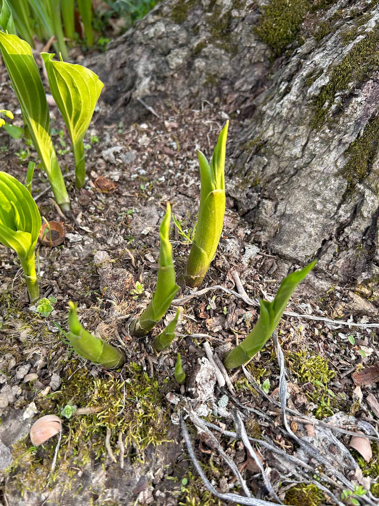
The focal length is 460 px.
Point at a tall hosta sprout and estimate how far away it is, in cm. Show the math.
Location: (207, 212)
Edges: (197, 285), (227, 121)
Apparent size = sqrt((227 - 197)^2 + (285 - 121)^2) = 167 px
Physical size ≈ 11.8 cm
Depth = focal length * physical size / apparent size = 460 * 11.8 / 167 = 32.5 cm
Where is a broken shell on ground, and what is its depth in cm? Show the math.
Location: (45, 428)
Edges: (31, 440), (58, 417)
Apparent size = sqrt((58 - 31)^2 + (440 - 417)^2) = 35 px
Physical size ≈ 2.5 cm
Depth = focal length * physical size / apparent size = 460 * 2.5 / 35 = 32.9 cm
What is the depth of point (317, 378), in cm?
36.5
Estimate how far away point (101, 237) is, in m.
0.44
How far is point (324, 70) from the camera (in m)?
0.41
